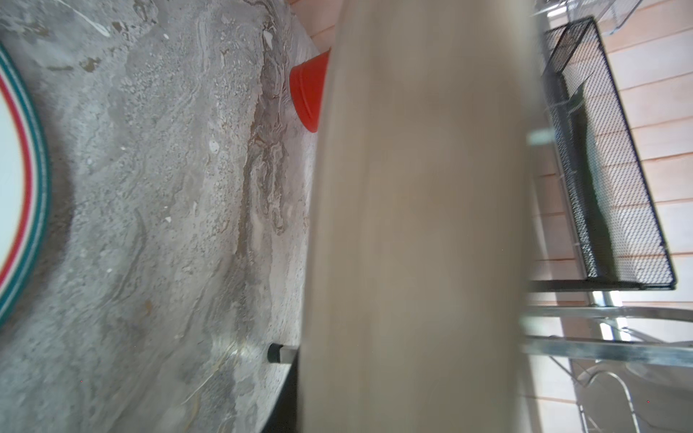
farther one between the surface at x=130, y=254 and the surface at x=197, y=184	the surface at x=197, y=184
the surface at x=179, y=101 ↔ the surface at x=288, y=235 distance	0.159 m
the surface at x=148, y=250 depth value	0.149 m
estimated depth of the surface at x=327, y=411	0.061 m
depth to the surface at x=288, y=235	0.284 m
distance camera to the surface at x=179, y=101	0.180 m
camera-to-surface at x=133, y=125 distance	0.150 m
